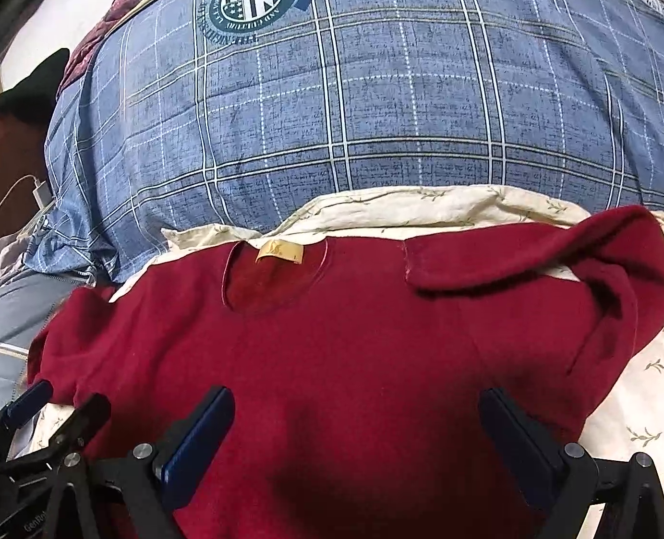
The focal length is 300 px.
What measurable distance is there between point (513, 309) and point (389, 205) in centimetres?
15.8

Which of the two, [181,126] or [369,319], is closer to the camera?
[369,319]

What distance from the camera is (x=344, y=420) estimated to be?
0.140 metres

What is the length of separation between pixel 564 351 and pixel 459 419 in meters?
0.080

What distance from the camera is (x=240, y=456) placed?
0.134m

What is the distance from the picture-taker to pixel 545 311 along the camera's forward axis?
0.513 ft

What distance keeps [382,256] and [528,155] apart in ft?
0.622

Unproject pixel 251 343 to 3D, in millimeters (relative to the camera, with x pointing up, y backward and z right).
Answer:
(-51, -198, -57)

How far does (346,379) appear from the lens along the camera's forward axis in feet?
0.525

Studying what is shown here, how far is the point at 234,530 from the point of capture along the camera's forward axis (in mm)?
97

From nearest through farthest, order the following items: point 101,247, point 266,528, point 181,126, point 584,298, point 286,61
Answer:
point 266,528
point 584,298
point 286,61
point 181,126
point 101,247

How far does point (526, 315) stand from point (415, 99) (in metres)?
0.223

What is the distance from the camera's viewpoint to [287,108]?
0.285m

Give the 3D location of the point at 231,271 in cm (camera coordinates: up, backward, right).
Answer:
(-0.1, -27.5, -9.7)

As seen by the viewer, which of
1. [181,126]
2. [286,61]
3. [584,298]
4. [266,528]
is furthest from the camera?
[181,126]

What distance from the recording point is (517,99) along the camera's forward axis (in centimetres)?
22.0

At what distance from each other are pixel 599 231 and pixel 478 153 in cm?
14.0

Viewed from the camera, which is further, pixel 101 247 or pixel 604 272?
pixel 101 247

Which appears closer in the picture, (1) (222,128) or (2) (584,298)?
(2) (584,298)

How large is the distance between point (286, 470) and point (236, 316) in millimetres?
130

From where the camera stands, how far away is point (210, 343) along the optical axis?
207mm

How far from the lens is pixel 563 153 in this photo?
221 mm

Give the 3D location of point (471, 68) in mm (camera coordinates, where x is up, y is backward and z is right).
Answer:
(208, -224, 133)
